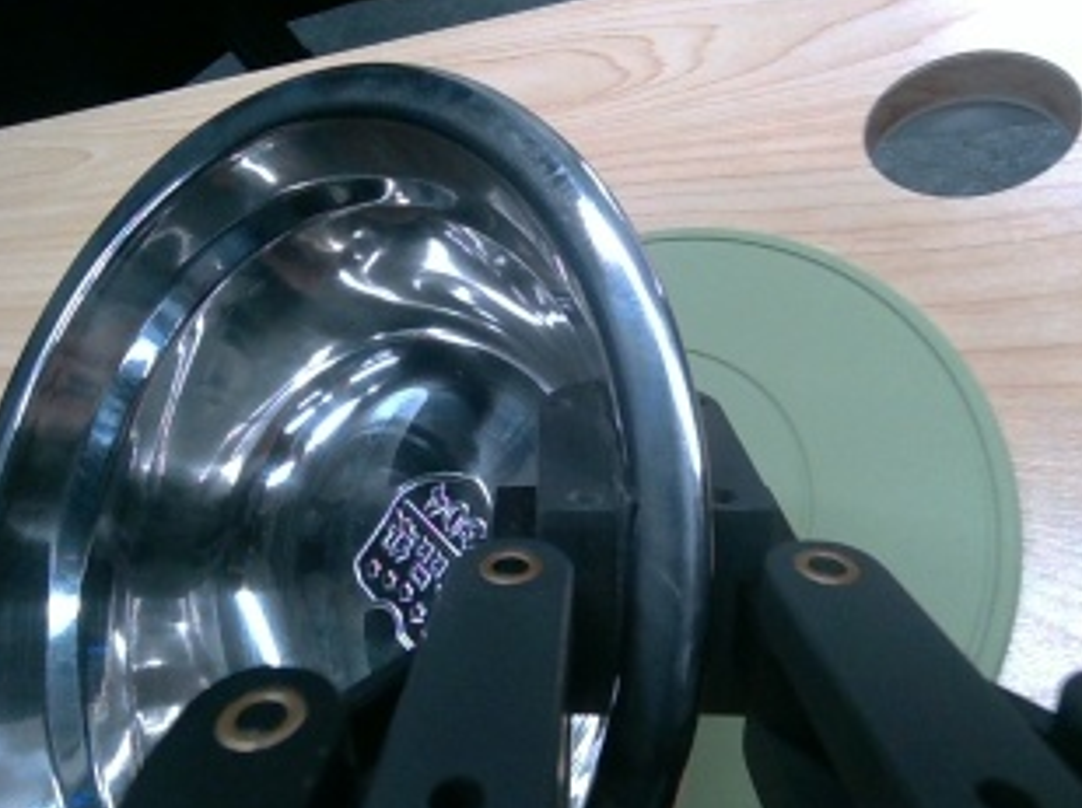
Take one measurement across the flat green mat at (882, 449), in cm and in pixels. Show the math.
Real span ≈ 11.4 cm
Edges: (736, 231), (1008, 638)
Span in pixels = √((1008 - 736)² + (638 - 231)²) = 490 px
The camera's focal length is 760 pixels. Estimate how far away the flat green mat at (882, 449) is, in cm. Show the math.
Distance = focal length · real span / span in pixels = 760 · 11.4 / 490 = 17.7 cm
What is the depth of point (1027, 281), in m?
0.170
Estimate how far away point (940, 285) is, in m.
0.178
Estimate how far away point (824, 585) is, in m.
0.069
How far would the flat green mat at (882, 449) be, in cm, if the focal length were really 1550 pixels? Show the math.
Distance = focal length · real span / span in pixels = 1550 · 11.4 / 490 = 36.1 cm
